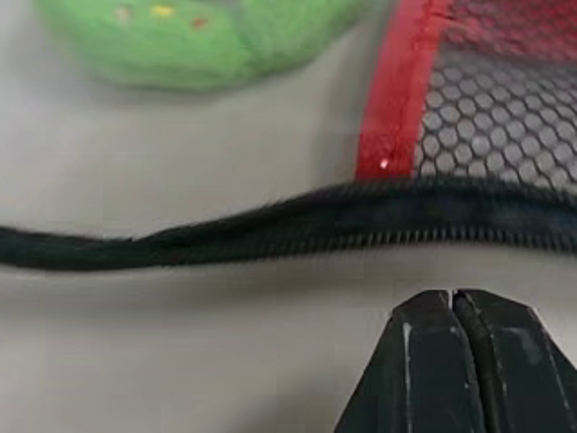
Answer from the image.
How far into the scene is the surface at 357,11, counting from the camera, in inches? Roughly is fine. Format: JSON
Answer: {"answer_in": 7}
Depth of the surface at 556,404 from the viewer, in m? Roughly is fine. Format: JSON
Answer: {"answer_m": 0.06}
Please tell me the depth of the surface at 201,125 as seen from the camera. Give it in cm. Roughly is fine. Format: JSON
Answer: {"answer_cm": 16}
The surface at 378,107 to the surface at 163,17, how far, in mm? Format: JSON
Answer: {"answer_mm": 55}
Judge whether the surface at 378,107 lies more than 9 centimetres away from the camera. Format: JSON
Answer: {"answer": true}
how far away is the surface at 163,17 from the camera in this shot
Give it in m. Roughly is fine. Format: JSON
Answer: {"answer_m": 0.16}
